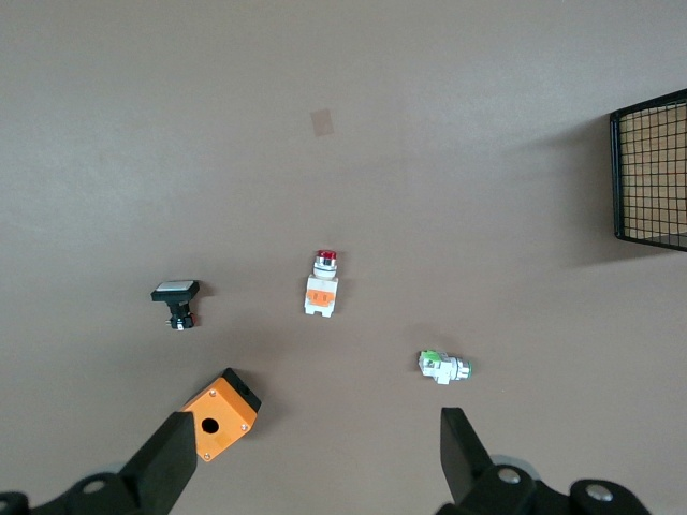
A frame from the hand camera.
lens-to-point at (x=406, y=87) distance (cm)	49
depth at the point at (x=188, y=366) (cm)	56
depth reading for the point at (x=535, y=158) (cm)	50
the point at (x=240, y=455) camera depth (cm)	58
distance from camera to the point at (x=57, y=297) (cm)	55
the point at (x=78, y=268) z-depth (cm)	54
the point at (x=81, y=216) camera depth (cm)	53
